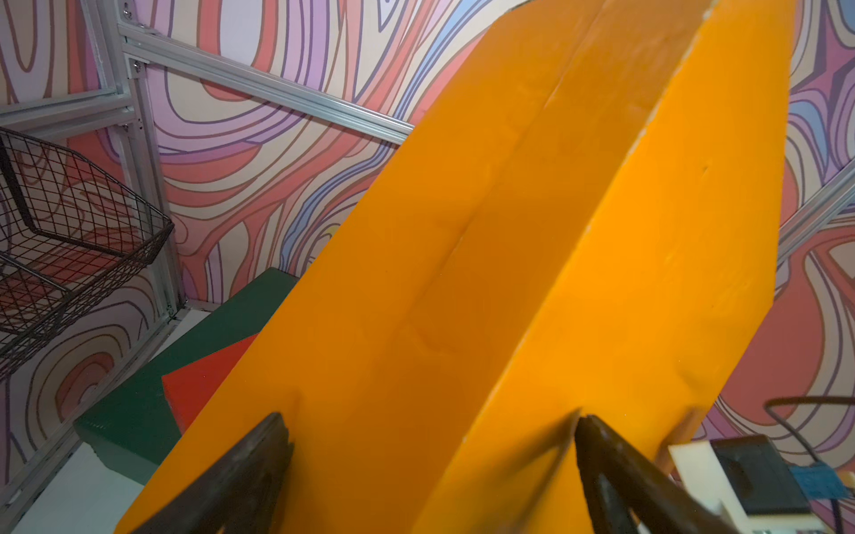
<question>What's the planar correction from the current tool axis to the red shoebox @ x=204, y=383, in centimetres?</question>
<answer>left 22.9 cm and down 15.3 cm</answer>
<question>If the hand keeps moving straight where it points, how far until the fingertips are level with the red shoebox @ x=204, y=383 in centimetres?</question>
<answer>about 15.7 cm</answer>
